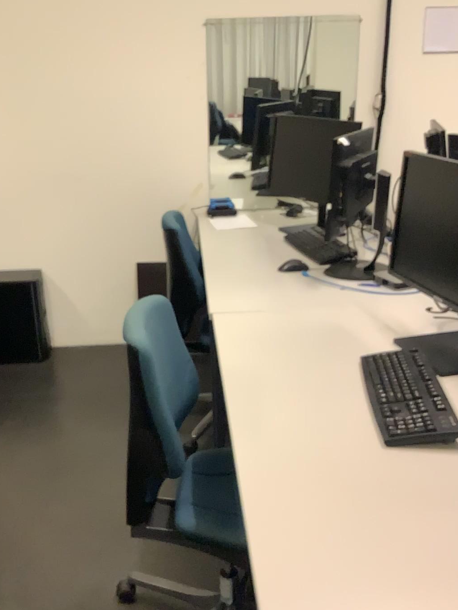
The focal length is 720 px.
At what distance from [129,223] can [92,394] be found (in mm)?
968

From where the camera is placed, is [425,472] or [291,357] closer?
[425,472]

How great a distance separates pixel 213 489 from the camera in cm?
184

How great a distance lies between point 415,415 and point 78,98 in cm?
266

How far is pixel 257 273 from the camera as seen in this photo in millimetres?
2740

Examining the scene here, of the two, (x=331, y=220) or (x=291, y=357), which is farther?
(x=331, y=220)

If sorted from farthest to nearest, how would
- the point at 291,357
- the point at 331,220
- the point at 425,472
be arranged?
the point at 331,220 → the point at 291,357 → the point at 425,472

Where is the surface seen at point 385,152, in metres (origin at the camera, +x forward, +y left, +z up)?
(3.88, -0.83, 0.81)

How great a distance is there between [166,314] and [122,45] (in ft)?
7.24

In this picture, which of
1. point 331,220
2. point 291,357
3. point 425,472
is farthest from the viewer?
point 331,220

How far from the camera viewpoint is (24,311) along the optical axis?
3712 millimetres

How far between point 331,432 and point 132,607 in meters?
0.93

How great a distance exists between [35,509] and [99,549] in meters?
0.35

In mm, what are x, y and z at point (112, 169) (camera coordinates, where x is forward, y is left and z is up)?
(3755, 604, 703)

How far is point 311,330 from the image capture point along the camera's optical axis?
7.10 ft

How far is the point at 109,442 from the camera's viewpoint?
300 centimetres

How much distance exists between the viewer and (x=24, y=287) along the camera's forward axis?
3685 millimetres

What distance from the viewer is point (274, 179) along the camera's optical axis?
350cm

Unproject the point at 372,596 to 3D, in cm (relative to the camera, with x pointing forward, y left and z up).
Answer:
(109, -22, -44)

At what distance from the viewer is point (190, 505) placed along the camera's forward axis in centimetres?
176

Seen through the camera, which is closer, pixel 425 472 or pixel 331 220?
pixel 425 472

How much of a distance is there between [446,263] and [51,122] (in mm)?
2424

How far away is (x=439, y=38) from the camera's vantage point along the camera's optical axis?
3.68 m
